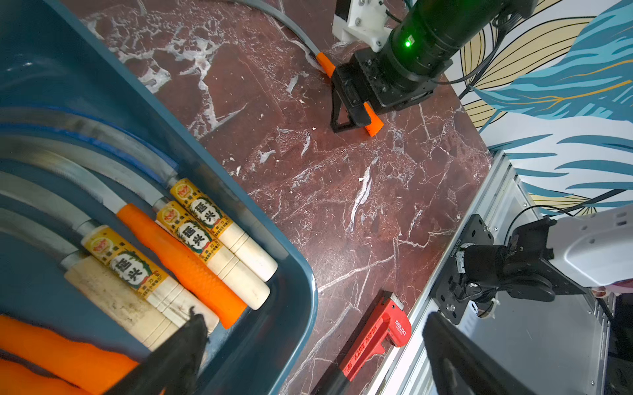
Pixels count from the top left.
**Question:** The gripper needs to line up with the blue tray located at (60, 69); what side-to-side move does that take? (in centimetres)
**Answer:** Best guess: 23.2 cm left.

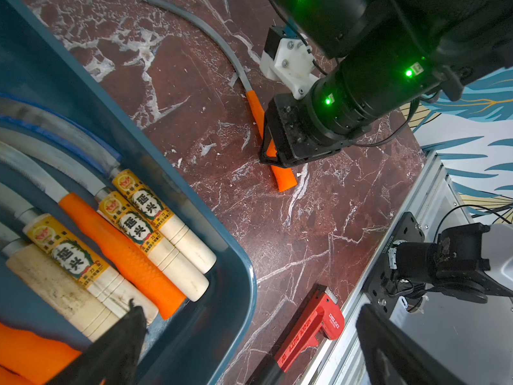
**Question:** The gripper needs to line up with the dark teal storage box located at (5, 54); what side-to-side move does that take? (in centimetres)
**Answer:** Best guess: 22.2 cm left.

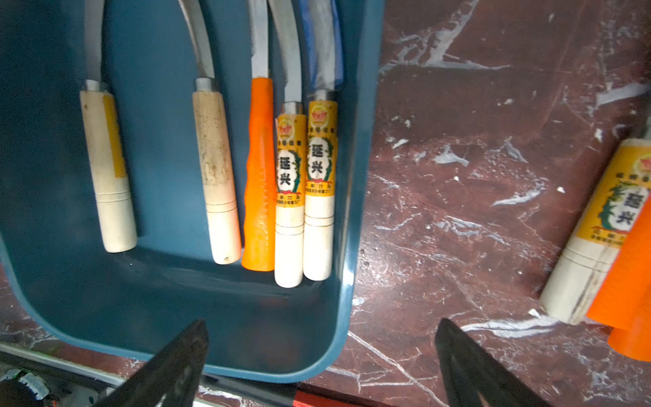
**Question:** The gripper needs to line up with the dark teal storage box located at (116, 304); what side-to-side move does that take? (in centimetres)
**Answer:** Best guess: 17.9 cm left.

